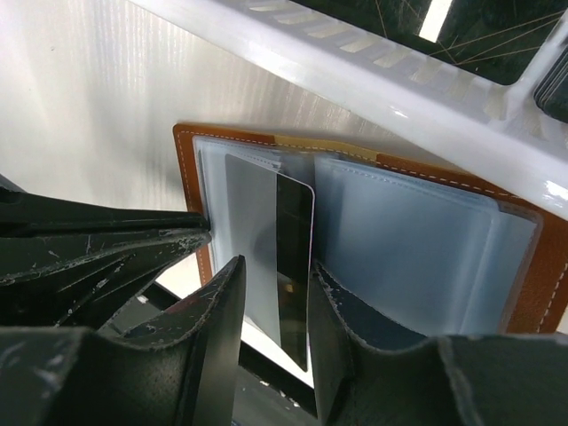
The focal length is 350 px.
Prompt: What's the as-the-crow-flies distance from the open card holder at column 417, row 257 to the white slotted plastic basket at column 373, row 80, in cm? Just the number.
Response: 6.2

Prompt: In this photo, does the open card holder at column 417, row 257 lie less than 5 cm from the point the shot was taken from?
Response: no

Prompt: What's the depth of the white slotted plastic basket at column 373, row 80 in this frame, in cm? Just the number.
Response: 7.7

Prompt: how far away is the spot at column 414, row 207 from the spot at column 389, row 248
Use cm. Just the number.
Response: 1.8

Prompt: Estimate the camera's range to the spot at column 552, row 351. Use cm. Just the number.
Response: 3.3

